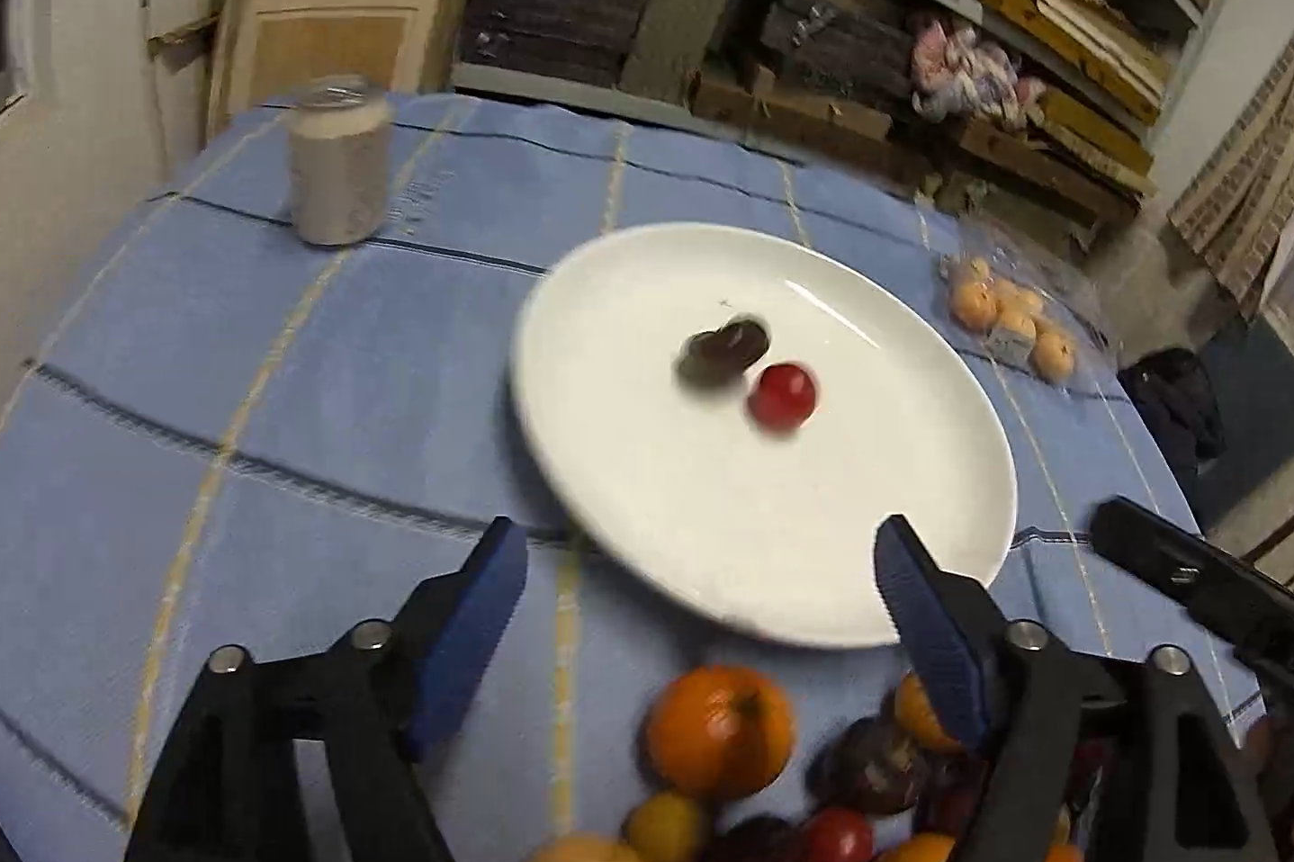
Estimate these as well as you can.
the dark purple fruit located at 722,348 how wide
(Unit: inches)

Maybe 1 in.

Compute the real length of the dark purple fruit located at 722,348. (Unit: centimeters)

It's 5 cm long.

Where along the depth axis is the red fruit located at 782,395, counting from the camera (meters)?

Looks like 0.26 m.

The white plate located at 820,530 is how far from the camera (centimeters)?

Looks like 24 cm.

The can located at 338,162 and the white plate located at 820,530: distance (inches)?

That's roughly 12 in.

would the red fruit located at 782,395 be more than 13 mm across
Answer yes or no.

yes

